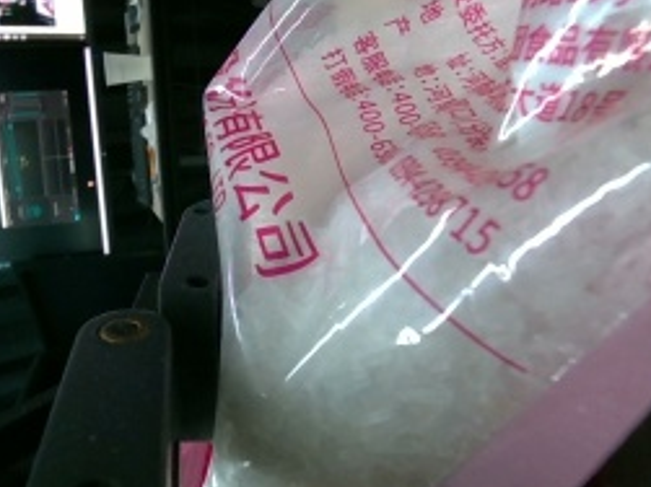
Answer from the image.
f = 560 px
* **pixel (73, 60) camera range:** 1.6 m
* **range to pixel (128, 205):** 1.7 m
* **pixel (50, 133) depth value:** 1.6 m
* **pixel (50, 312) range from camera:** 1.8 m
* **straight-line distance pixel (73, 60) to pixel (128, 205):** 0.4 m
